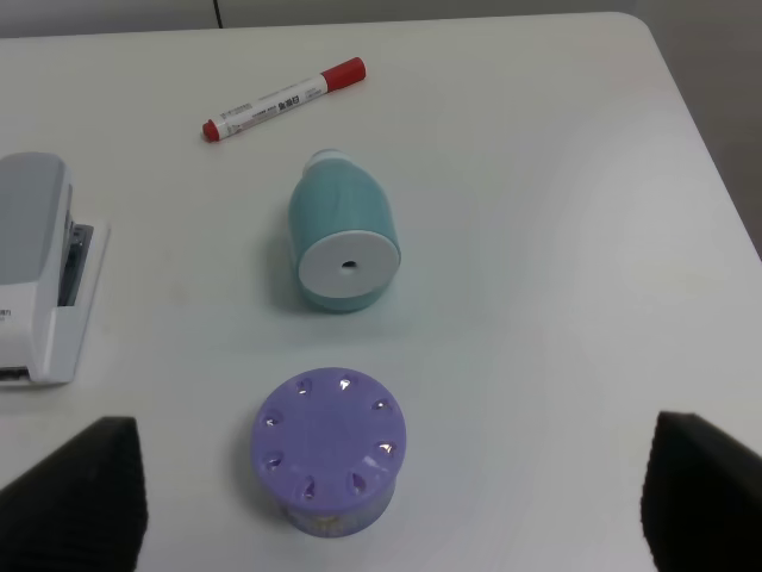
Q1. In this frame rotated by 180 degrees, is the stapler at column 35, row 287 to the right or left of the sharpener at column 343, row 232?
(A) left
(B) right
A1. B

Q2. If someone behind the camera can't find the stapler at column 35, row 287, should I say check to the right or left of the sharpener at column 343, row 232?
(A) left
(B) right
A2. A

